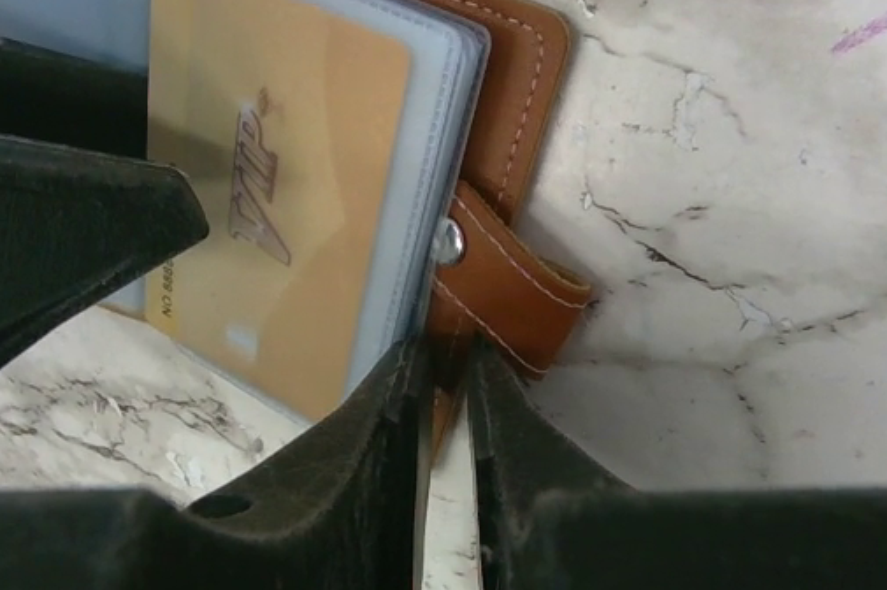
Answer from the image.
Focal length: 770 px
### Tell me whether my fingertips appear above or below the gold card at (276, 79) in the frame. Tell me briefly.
The fingertips appear below the gold card at (276, 79) in the frame.

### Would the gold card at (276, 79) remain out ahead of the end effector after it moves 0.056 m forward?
No.

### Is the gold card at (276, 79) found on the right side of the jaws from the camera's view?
No.

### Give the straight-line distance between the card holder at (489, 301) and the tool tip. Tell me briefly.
The distance separating the card holder at (489, 301) from the fingertips is 1.7 cm.

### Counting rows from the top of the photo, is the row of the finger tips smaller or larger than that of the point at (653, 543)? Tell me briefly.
The row number is smaller for the finger tips.

